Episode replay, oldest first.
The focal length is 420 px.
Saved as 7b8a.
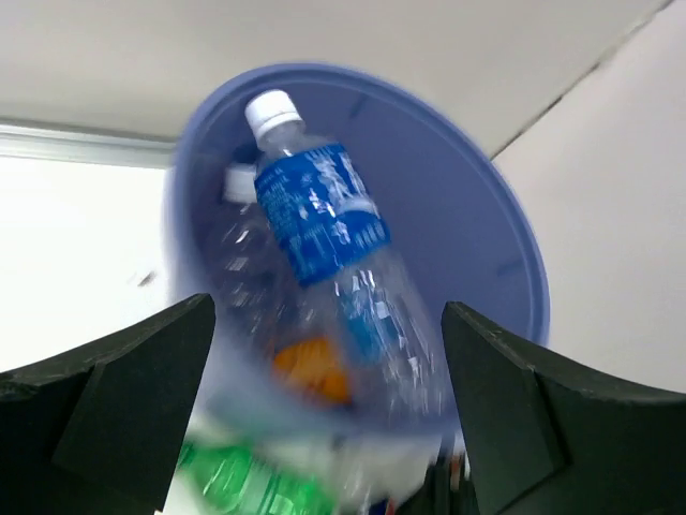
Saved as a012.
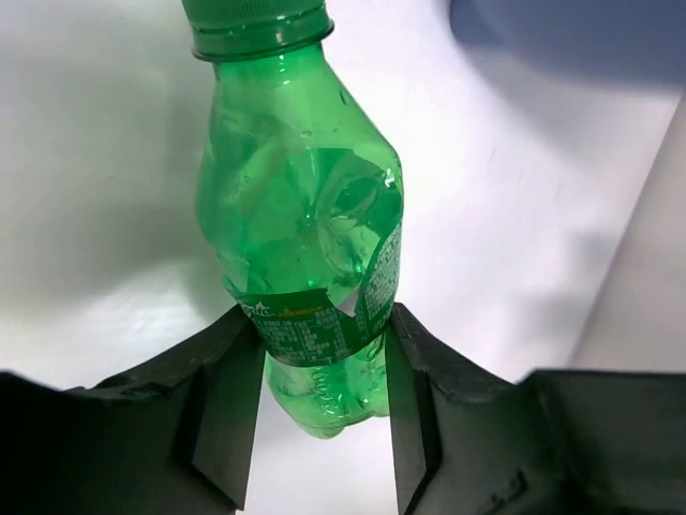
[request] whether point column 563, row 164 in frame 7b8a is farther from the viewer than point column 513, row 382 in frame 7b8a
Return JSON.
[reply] {"estimate": true}
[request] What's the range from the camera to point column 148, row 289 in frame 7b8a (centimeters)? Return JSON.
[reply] {"estimate_cm": 42.6}
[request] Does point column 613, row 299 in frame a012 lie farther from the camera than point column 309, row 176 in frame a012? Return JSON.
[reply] {"estimate": true}
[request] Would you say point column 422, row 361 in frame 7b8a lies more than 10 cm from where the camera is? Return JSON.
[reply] {"estimate": true}
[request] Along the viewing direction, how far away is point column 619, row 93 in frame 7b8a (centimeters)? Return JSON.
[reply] {"estimate_cm": 55.5}
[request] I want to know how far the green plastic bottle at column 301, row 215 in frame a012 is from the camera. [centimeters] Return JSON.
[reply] {"estimate_cm": 10.5}
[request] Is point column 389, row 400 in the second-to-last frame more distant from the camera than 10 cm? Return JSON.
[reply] {"estimate": true}
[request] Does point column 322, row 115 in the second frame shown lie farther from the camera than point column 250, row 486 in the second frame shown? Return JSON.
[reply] {"estimate": false}
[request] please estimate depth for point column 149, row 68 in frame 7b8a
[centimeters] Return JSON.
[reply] {"estimate_cm": 42.7}
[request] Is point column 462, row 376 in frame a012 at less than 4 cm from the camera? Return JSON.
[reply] {"estimate": false}
